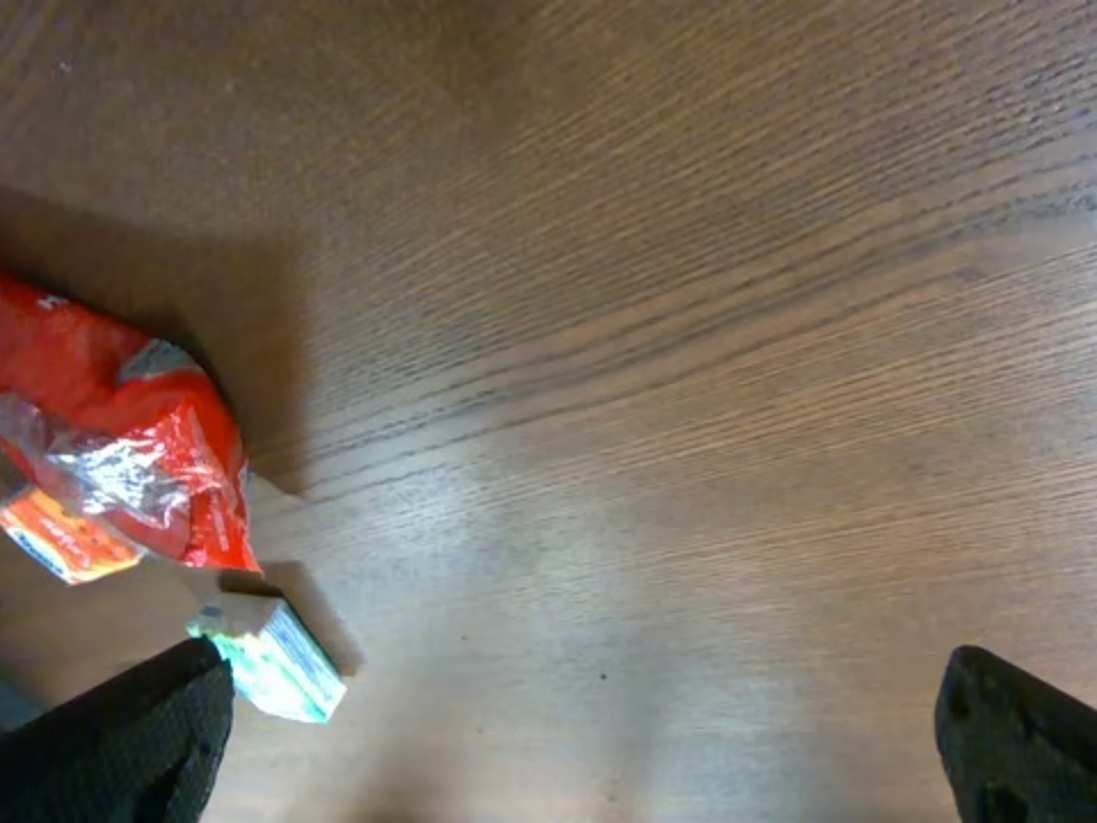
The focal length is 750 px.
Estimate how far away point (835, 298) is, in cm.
19.5
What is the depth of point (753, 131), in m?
0.176
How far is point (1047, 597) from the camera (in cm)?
23.5
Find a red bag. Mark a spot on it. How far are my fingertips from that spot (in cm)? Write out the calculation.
Where the fingertips would meet: at (579, 682), depth ~ 9.5 cm
Red bag: at (62, 385), depth ~ 25.9 cm
Ahead = object depth - fingertip depth = 25.9 - 9.5 = 16.4 cm
Right of the fingertips ~ -18.2 cm
Down from the fingertips ~ -4.4 cm
Total distance = sqrt(ahead**2 + right**2 + down**2) = sqrt(16.4**2 + (-18.2)**2 + (-4.4)**2) = 24.9 cm
